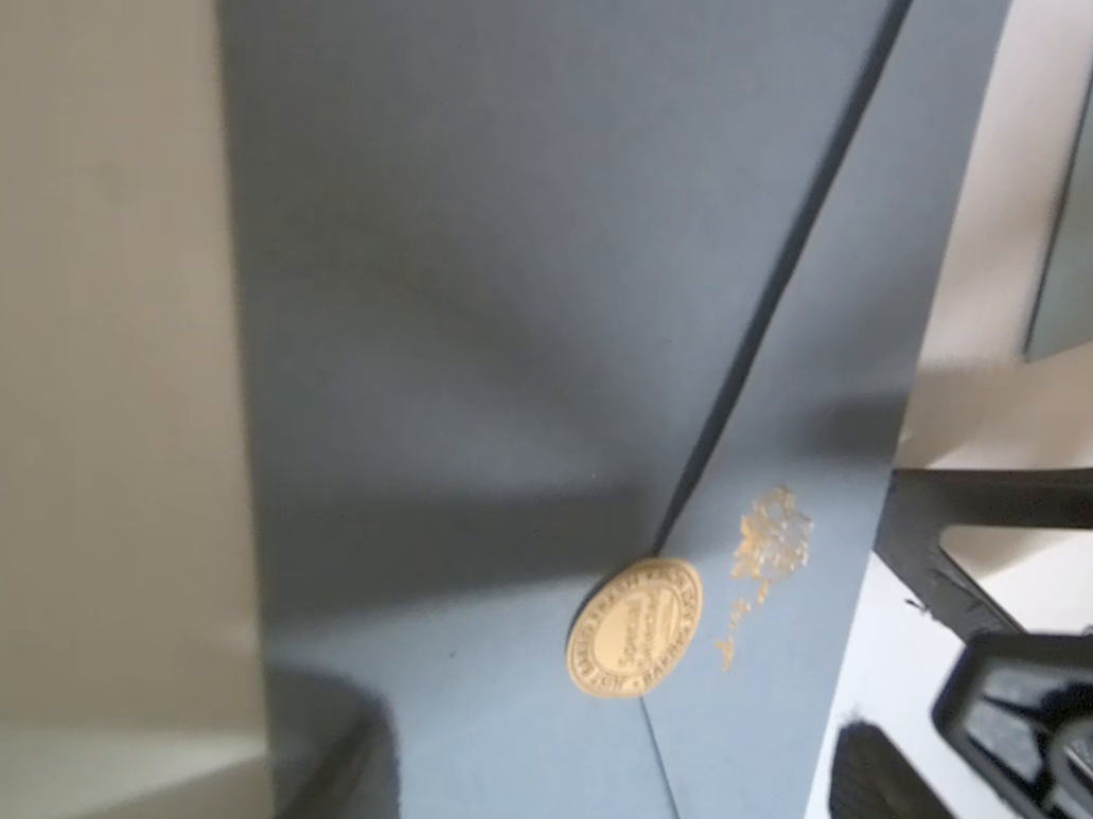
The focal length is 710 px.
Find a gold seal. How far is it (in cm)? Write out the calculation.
Location: (636, 623)
Endpoints: (579, 686), (696, 569)
Apparent size = √((696 - 579)² + (686 - 569)²) = 165 px
True size ≈ 2.6 cm
Depth = focal length · true size / apparent size = 710 · 2.6 / 165 = 11.2 cm
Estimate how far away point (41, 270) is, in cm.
6.2
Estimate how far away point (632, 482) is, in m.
0.107
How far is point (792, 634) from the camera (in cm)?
14.6
